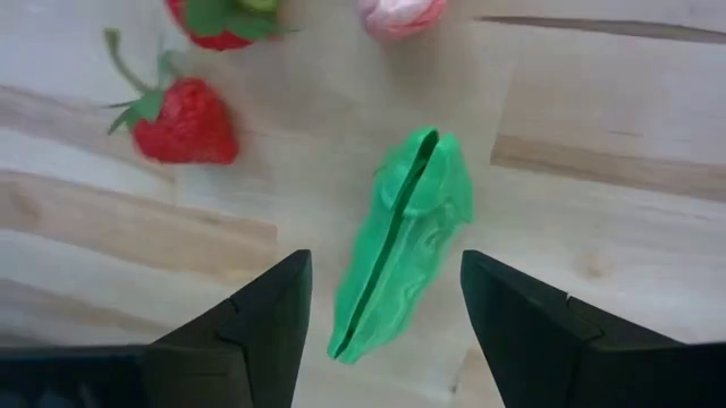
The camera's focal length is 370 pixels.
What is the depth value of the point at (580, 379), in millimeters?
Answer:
60 mm.
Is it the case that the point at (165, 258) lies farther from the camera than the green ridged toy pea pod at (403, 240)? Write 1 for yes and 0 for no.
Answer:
1
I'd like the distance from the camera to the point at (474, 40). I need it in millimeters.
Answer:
111 mm, roughly.
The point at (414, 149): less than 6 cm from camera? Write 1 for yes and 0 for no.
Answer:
0
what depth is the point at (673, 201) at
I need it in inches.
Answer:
Looks like 4.6 in.
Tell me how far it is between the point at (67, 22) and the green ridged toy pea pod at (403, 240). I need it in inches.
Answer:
Just about 6.1 in.
